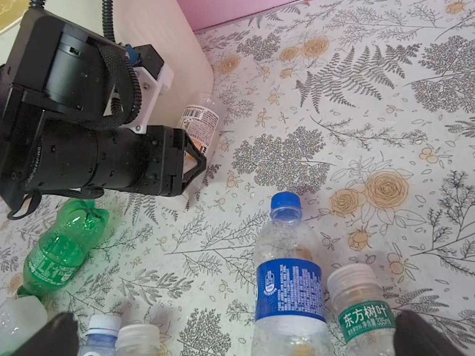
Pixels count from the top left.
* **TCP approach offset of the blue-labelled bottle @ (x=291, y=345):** 8.9 cm
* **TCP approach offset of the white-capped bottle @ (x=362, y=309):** 10.0 cm
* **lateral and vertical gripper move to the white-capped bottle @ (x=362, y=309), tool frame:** Right by 9.5 cm, down by 12.0 cm
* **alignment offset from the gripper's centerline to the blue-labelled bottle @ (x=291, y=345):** Right by 4.2 cm, down by 14.1 cm
